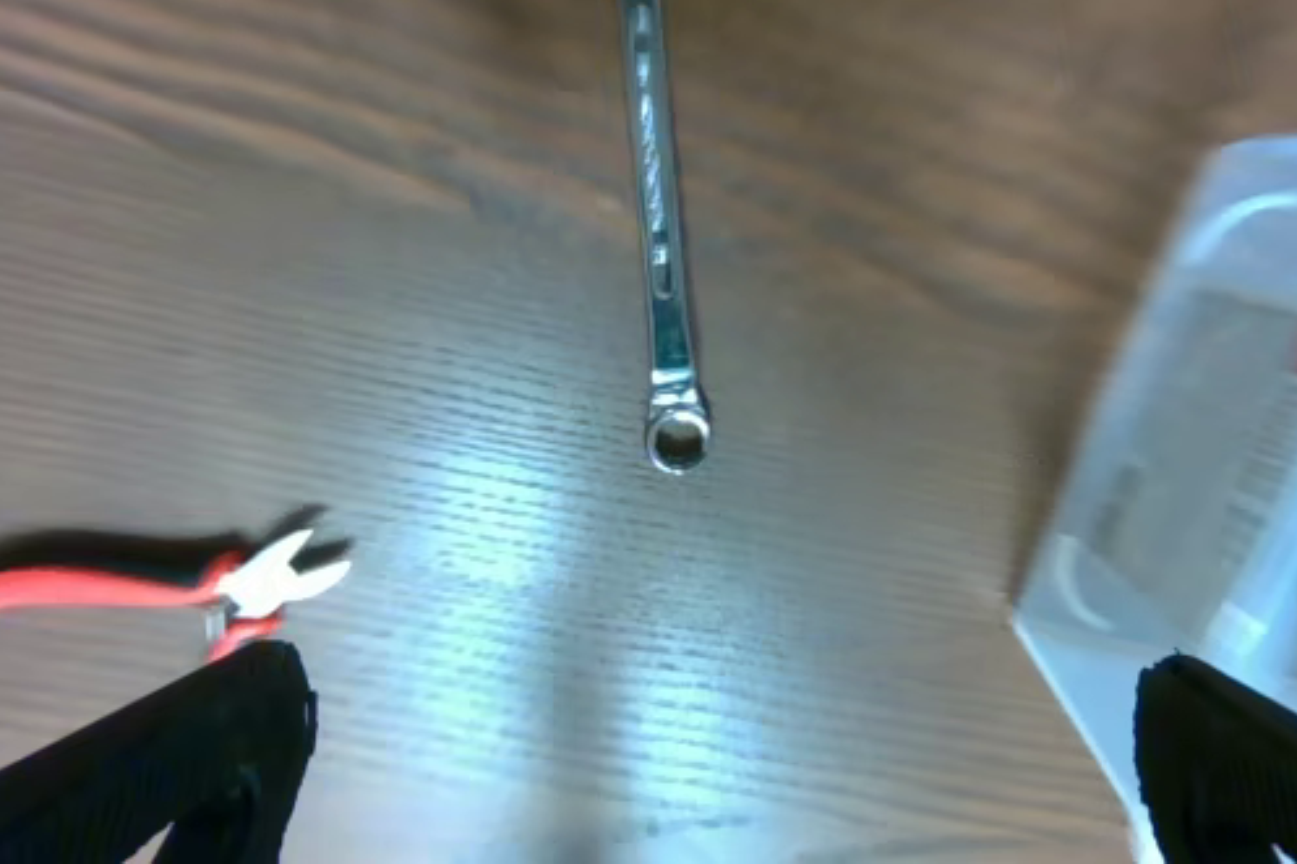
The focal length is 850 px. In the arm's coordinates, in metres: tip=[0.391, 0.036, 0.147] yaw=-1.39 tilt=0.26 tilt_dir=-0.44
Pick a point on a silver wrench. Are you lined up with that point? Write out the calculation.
Silver wrench: at (677, 421)
Spot straight below the gripper: (644, 390)
Gap right in the image ≈ 0.009 m
Gap up in the image ≈ -0.010 m
Image right, in the arm's axes = (cos(yaw), sin(yaw)) = (cos(-1.39), sin(-1.39)) = (0.180, -0.984)
Image up, in the arm's axes = (-sin(yaw), cos(yaw)) = (0.984, 0.180)
Move = gap right × image right + gap up × image up = 0.009 × (0.180, -0.984) + (-0.010) × (0.984, 0.180) = (-0.008, -0.011) m
Goal = tip + move = (0.391, 0.036) + (-0.008, -0.011) = (0.383, 0.025) m
Distance to move = √((-0.008)² + (-0.011)²) = 0.014 m
Lined up (within 0.02 m)? 0.014 < 0.02, so yes
